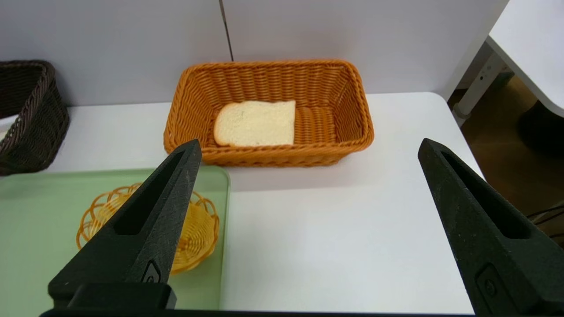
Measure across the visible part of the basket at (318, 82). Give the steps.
Real span ~ 29.4 cm
Opposite edges: (168, 117), (368, 111)
Apparent span = sqrt((368 - 168)**2 + (117 - 111)**2) = 200 px
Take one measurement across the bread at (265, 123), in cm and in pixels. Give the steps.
Real span ~ 13.3 cm
Opposite edges: (214, 124), (294, 123)
Apparent span = sqrt((294 - 214)**2 + (124 - 123)**2) = 80 px
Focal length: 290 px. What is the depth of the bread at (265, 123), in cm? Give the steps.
Distance = focal length * real span / apparent span = 290 * 13.3 / 80 = 48.2 cm
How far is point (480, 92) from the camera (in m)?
0.827
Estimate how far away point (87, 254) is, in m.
0.066
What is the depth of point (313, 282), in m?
0.367
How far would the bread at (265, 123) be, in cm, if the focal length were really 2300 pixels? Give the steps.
Distance = focal length * real span / apparent span = 2300 * 13.3 / 80 = 382.4 cm
